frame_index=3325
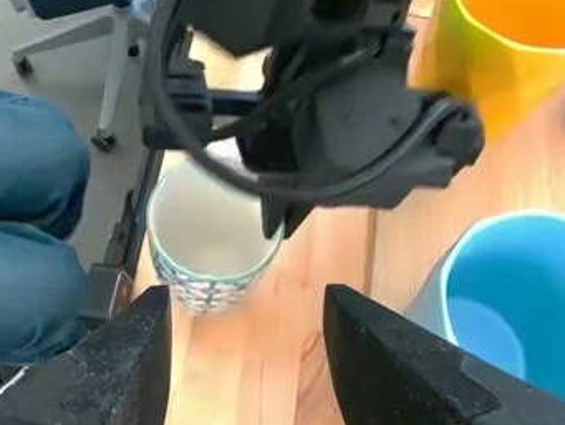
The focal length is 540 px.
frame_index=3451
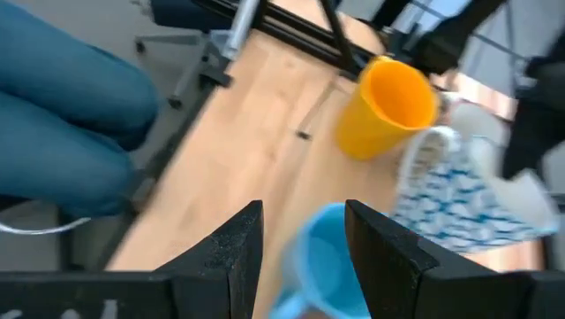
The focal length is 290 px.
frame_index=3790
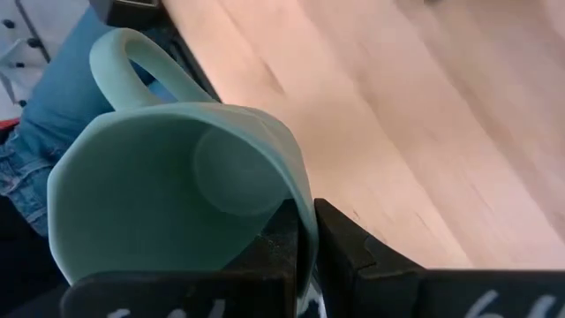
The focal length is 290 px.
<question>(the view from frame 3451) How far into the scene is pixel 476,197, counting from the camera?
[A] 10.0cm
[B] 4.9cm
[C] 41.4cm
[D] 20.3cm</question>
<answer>[D]</answer>
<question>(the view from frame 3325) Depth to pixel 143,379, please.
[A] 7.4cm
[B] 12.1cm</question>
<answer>[A]</answer>
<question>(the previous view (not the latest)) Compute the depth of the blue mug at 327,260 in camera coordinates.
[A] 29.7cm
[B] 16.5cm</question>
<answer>[A]</answer>
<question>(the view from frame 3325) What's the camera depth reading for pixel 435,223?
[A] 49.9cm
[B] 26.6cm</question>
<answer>[A]</answer>
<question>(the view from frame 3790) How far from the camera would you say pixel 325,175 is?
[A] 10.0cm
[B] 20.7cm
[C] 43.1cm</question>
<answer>[B]</answer>
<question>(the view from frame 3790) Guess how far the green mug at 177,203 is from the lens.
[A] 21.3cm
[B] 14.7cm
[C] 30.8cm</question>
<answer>[B]</answer>
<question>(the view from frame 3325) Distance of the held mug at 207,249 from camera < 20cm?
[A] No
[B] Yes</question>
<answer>[A]</answer>
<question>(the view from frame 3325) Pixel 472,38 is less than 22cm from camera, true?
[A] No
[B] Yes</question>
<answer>[A]</answer>
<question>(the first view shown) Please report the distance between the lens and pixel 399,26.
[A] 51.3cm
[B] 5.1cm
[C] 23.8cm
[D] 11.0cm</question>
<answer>[C]</answer>
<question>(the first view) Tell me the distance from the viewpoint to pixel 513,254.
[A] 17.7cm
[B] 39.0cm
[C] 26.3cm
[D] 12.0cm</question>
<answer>[C]</answer>
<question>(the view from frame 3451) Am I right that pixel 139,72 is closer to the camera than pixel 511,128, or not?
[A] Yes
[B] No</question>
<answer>[B]</answer>
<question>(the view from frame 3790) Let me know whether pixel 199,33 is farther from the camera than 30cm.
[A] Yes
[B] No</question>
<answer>[B]</answer>
